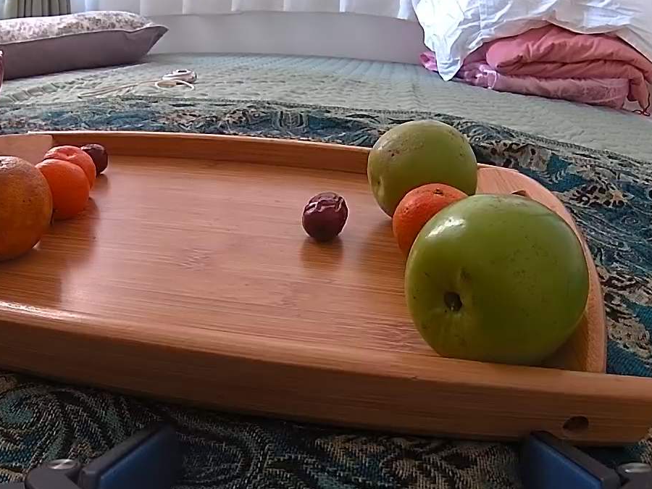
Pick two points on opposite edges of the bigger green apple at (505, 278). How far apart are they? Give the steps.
Real size ~ 5.8 cm
Edges: (405, 269), (589, 286)
Size in the image = sqrt((589 - 405)**2 + (286 - 269)**2) = 185 px
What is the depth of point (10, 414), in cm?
14.1
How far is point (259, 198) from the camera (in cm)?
30.5
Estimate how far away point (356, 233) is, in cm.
27.2
